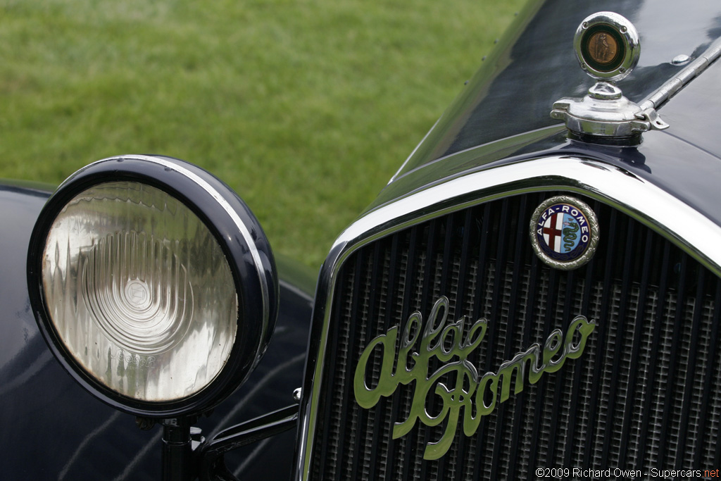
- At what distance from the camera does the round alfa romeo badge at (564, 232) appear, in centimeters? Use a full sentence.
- The round alfa romeo badge at (564, 232) lies at roughly 104.8cm from the camera.
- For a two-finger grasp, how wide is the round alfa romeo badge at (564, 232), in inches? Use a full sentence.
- Side to side, the width of the round alfa romeo badge at (564, 232) is about 2.5in.
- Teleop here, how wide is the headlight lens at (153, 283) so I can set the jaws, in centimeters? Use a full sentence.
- The physical width of the headlight lens at (153, 283) comes out to 22.1cm.
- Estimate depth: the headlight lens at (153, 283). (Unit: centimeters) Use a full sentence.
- The z-distance from the camera to the headlight lens at (153, 283) is 114.0cm.
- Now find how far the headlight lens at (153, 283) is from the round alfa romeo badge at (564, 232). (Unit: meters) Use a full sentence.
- The segment joining the round alfa romeo badge at (564, 232) and the headlight lens at (153, 283) has a length of 0.376m.
